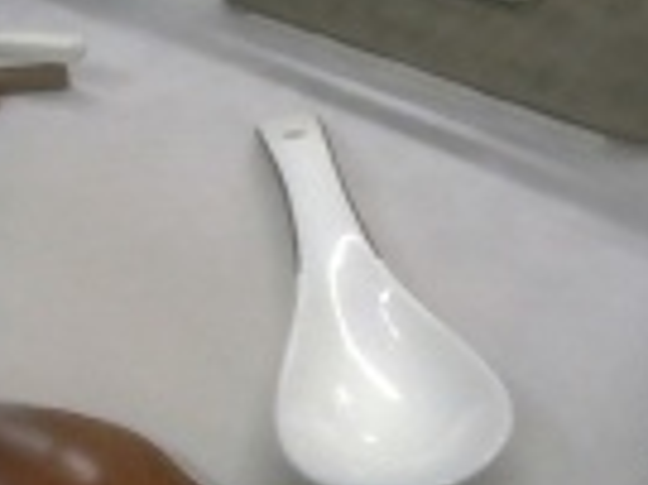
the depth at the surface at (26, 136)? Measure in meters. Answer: 0.292 m
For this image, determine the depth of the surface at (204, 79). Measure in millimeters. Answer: 304 mm
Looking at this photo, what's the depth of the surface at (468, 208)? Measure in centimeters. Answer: 25.6 cm
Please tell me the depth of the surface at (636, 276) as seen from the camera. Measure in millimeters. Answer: 235 mm
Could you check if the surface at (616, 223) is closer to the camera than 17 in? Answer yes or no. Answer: yes
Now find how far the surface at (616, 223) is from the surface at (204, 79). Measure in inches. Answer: 4.9 in
